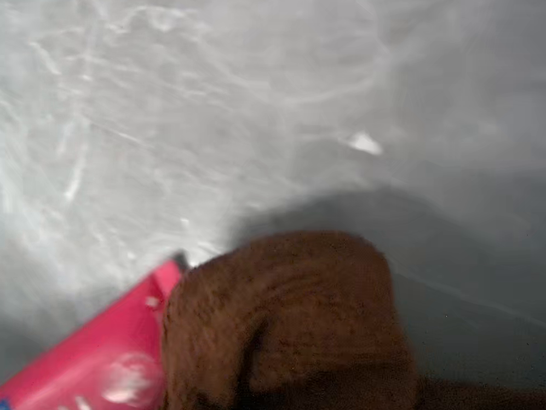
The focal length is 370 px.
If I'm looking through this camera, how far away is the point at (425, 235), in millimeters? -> Close to 90 millimeters.
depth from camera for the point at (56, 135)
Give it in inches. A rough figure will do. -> The camera is 4 inches from the point at (56, 135).
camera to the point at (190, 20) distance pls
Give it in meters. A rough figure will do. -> It's roughly 0.09 meters from the lens.
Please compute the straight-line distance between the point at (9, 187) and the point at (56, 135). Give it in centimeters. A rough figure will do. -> Somewhere around 3 centimeters.
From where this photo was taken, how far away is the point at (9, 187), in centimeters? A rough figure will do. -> Somewhere near 12 centimeters.
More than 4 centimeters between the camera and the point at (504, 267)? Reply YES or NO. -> YES
